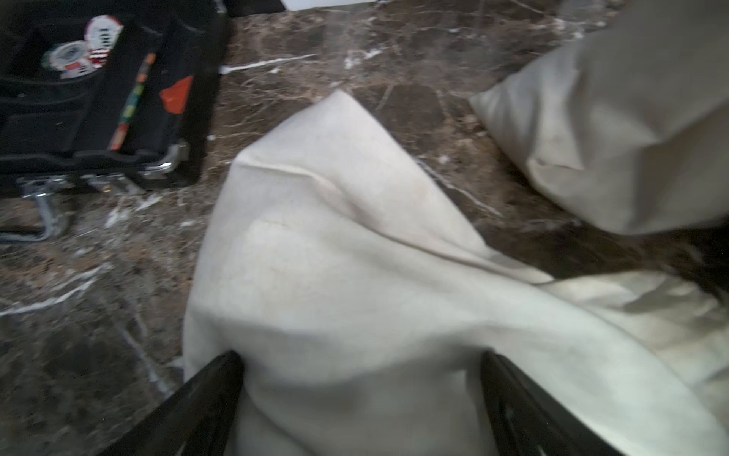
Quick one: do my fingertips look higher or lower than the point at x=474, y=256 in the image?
lower
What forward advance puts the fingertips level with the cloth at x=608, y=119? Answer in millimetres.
roughly 78 mm
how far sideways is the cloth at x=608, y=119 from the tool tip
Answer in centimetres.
13.0 cm right
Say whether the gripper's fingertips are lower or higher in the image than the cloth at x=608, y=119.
lower
